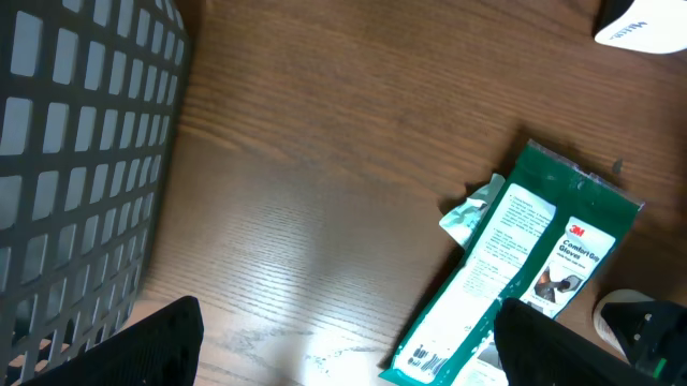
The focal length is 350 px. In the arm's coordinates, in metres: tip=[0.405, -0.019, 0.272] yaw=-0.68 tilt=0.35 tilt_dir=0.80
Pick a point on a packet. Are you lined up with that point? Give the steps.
Packet: pixel (554, 225)
Going straight down, the gripper lands at: (335, 195)
Error right in the picture ≈ 0.215 m
Error up in the picture ≈ -0.022 m
Picture right, in the arm's axes = (cos(yaw), sin(yaw)) = (cos(-0.68), sin(-0.68)) = (0.778, -0.629)
Picture up, in the arm's axes = (-sin(yaw), cos(yaw)) = (0.629, 0.778)
Move = error right × picture right + error up × picture up = 0.215 × (0.778, -0.629) + (-0.022) × (0.629, 0.778) = (0.153, -0.152) m
New position = tip + move = (0.405, -0.019) + (0.153, -0.152) = (0.558, -0.171) m
Distance to move = √(0.153² + (-0.152)²) = 0.216 m
Lined up (within 0.02 m)? 0.216 ≥ 0.02, so no
